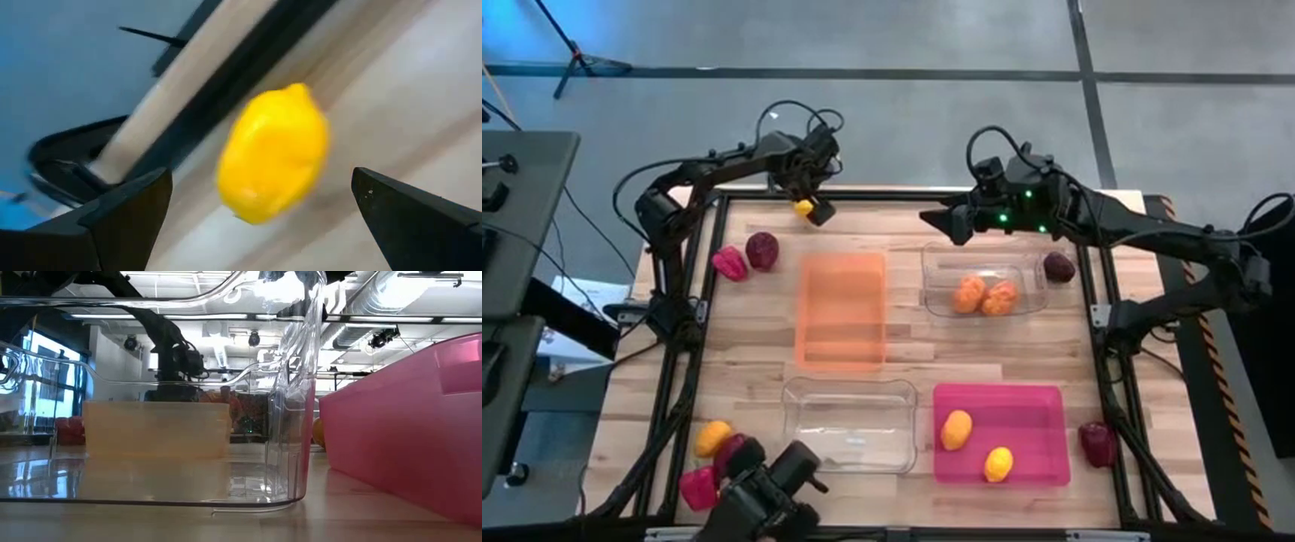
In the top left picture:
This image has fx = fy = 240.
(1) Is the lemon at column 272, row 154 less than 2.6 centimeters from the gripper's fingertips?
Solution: yes
